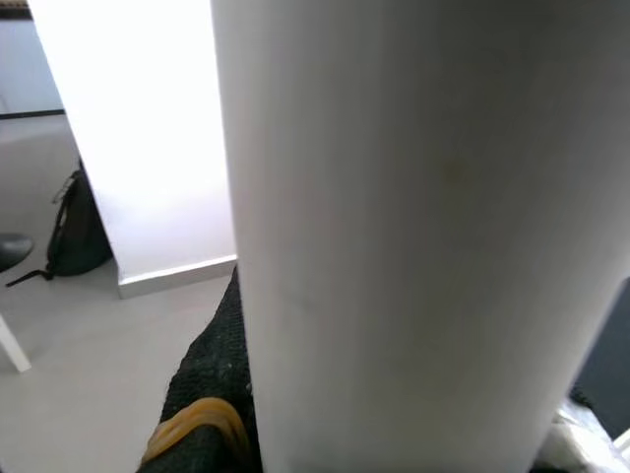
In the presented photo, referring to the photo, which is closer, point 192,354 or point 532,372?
point 532,372

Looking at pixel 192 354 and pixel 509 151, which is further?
pixel 192 354

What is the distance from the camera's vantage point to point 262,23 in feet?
0.133

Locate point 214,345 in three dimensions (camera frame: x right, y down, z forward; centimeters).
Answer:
(-1.8, 2.0, 7.0)

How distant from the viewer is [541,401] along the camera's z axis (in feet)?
0.169

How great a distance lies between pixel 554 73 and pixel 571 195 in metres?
0.012

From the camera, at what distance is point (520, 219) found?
1.60 inches

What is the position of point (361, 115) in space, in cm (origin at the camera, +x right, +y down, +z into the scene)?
(0.5, -1.1, 3.9)

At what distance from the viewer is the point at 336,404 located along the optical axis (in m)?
0.051

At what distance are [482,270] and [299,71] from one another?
2.8 cm

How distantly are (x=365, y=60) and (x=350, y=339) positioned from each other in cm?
3.1

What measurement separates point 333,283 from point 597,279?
1.19 inches

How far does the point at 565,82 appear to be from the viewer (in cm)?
3.7

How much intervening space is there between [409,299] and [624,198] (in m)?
0.025

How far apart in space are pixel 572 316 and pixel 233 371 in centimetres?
4.8

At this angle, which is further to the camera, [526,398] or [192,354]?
[192,354]

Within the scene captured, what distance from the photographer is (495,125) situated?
0.038 m

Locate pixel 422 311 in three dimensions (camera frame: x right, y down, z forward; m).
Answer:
(0.012, 0.009, 0.044)

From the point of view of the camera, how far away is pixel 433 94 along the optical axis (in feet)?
0.125

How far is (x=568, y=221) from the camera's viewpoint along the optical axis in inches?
1.62

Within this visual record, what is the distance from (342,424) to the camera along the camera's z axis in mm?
52
